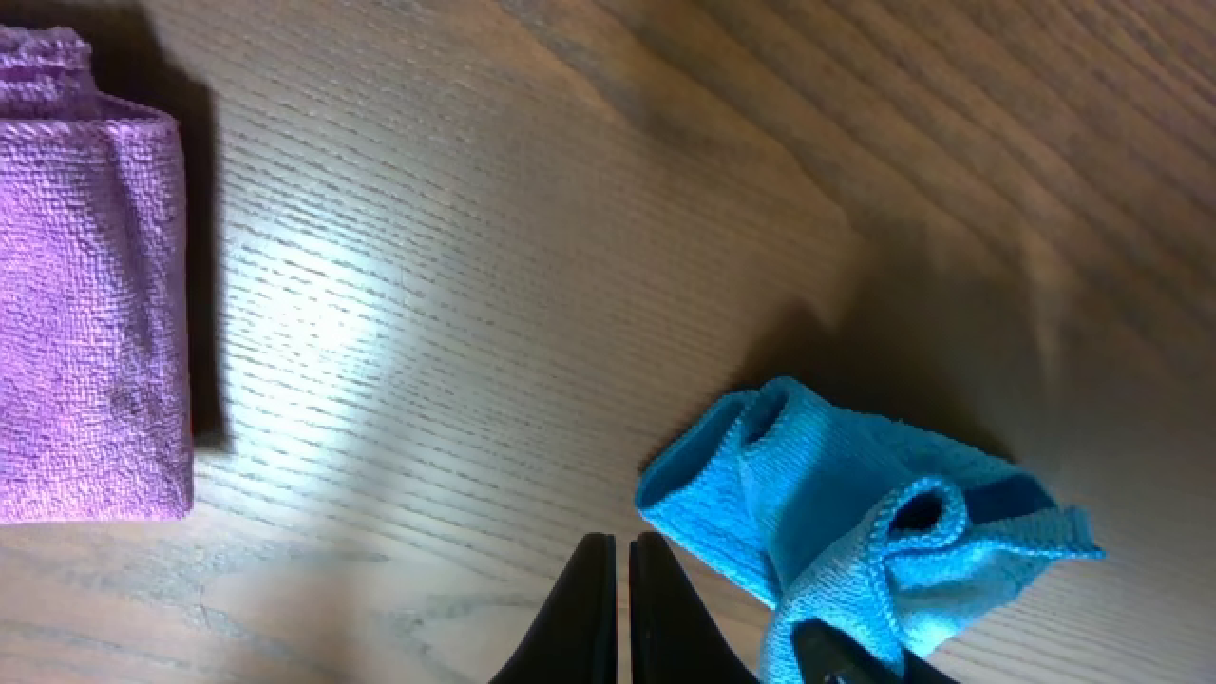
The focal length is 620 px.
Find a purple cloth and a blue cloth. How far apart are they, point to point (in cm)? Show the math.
Purple cloth: pixel (95, 382), depth ≈ 15.9 cm
Blue cloth: pixel (876, 529), depth ≈ 16.9 cm
Gap in the image plane ≈ 21.2 cm
Depth gap = 16.9 - 15.9 = 1.0 cm
Straight-line distance = √(gap in the image plane² + depth gap²) = √(21.2² + 1.0²) = 21.2 cm
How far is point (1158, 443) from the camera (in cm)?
27.1
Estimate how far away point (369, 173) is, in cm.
17.9
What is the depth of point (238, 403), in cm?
20.2
